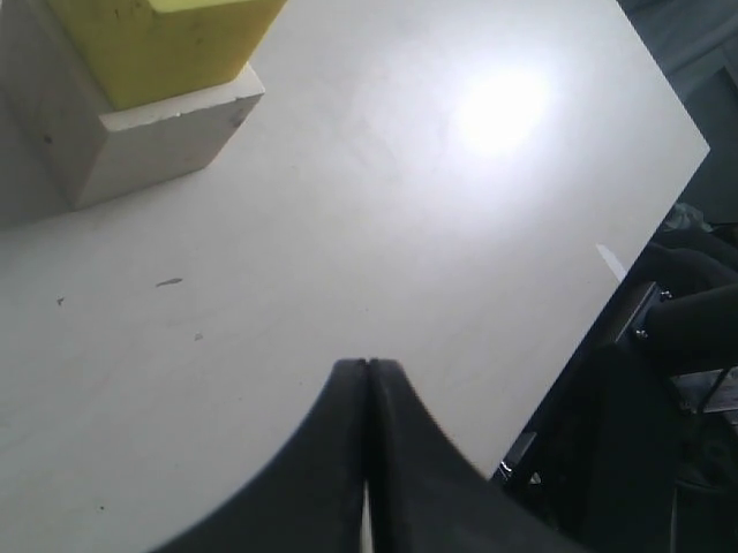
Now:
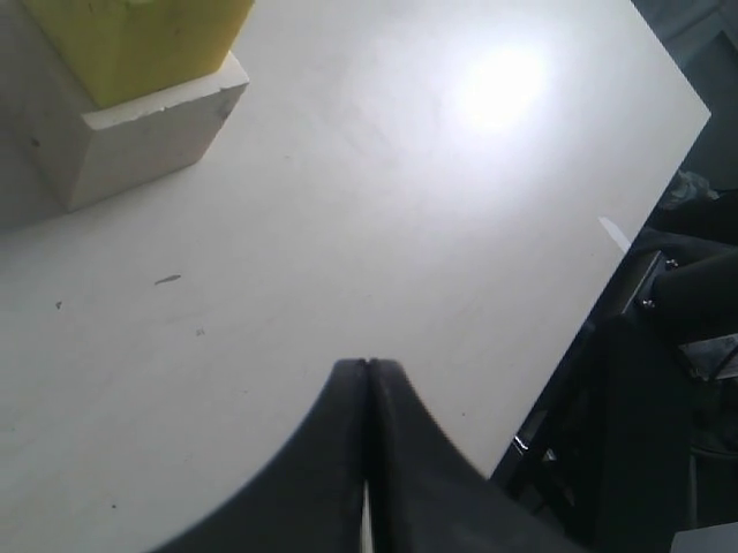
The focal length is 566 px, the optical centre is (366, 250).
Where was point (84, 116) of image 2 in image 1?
[101, 118]
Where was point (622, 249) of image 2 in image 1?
[617, 278]
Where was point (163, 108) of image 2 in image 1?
[178, 114]
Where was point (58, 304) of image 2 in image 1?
[59, 301]
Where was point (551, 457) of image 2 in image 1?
[538, 481]
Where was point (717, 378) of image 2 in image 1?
[706, 411]
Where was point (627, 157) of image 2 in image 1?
[627, 187]
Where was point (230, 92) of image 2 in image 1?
[244, 102]
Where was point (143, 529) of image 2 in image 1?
[129, 532]
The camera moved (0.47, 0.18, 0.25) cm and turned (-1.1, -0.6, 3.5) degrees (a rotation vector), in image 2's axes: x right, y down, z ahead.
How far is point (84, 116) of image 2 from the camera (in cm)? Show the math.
Match in image 1: (101, 118)
Lens distortion: small
Without the rotation = (101, 118) rotated by (1.1, 0.6, -3.5) degrees = (99, 123)
Parallax in x = 99 - 84 = 15 px
Pixels from centre = 99 - 366 = -267 px
Depth = (focal length * move right - pixels from centre * move ahead) / parallax = (566 * 0.47 - (-267) * 0.25) / 15 = (266.02 - (-66.75)) / 15 = 332.77 / 15 = 22.2 cm
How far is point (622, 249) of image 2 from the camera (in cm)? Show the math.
Match in image 1: (617, 278)
Lens distortion: small
Without the rotation = (617, 278) rotated by (1.1, 0.6, -3.5) degrees = (625, 252)
Parallax in x = 625 - 622 = 3 px, too small to triangulate
Estimated depth: about 54.6 cm
